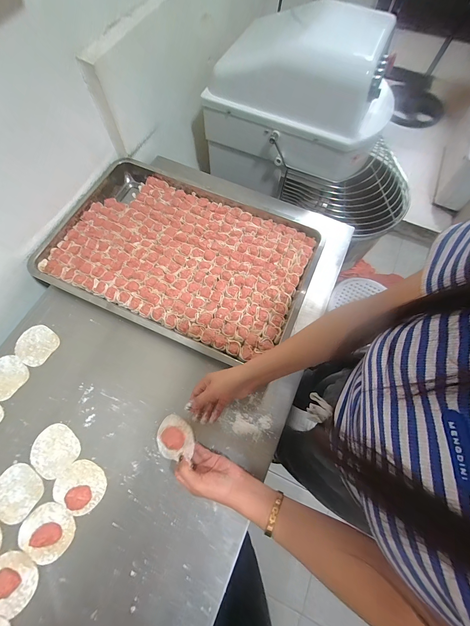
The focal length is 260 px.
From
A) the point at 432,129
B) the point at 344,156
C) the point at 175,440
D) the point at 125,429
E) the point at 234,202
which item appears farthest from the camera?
the point at 432,129

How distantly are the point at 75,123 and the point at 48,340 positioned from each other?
0.477m

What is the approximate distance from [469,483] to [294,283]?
447mm

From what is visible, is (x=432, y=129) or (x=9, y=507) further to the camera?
(x=432, y=129)

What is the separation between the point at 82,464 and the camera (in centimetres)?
46.7

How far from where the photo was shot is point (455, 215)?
1.394m

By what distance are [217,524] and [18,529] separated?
0.337 m

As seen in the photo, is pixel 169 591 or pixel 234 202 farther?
pixel 234 202

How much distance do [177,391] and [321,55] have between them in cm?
87.0

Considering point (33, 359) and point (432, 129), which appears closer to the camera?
point (33, 359)

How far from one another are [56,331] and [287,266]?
533mm

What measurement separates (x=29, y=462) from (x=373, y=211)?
1086mm

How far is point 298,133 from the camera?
705 mm

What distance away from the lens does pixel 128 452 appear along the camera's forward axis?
476mm

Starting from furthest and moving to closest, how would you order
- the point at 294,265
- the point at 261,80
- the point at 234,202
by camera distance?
the point at 261,80, the point at 234,202, the point at 294,265

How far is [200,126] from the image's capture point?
2.761 ft

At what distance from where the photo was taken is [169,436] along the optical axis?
0.418 m

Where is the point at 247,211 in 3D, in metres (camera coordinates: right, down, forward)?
(0.031, -0.256, 0.647)

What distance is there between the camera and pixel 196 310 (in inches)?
21.62

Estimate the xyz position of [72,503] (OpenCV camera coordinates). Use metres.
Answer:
(-0.277, 0.324, 0.435)

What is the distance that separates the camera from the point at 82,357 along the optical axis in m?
0.540

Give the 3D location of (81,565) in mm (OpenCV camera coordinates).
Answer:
(-250, 412, 416)

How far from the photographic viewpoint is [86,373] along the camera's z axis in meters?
0.530
